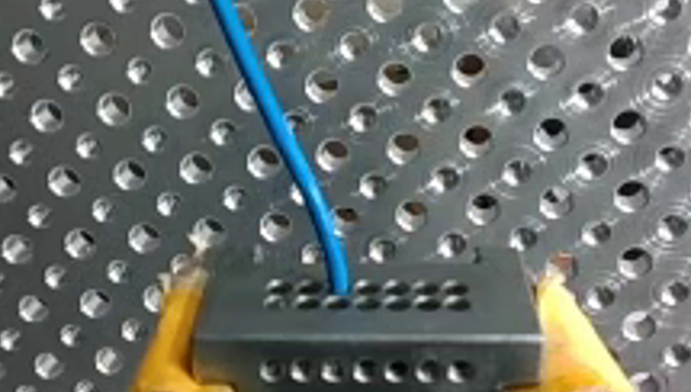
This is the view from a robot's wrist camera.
Tell me the distance from the viewpoint to the surface at (168, 69). (Unit: cm)
=> In camera coordinates, the surface at (168, 69) has a depth of 26.7cm.
Camera-to-surface at (233, 216) range? (Unit: cm)
=> The distance between the camera and the surface at (233, 216) comes out to 28.1cm.
How far does the surface at (367, 14) lie from the point of view of this shot? (Unit: cm)
=> The surface at (367, 14) is at a depth of 25.5cm.
Checking: how far is the surface at (429, 194) from my camera right now? (Unit: cm)
=> Relative to the camera, the surface at (429, 194) sits at a depth of 27.1cm.
Where along the depth axis is the surface at (522, 178), counting from the camera? (Unit: cm)
=> From where the picture was taken, the surface at (522, 178) is about 26.8cm away.
Less than 15cm from the camera: is that where the surface at (303, 126) is? (yes/no)
=> no
